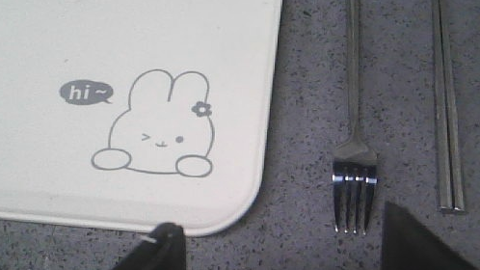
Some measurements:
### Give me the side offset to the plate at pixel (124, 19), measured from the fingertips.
left 10.7 cm

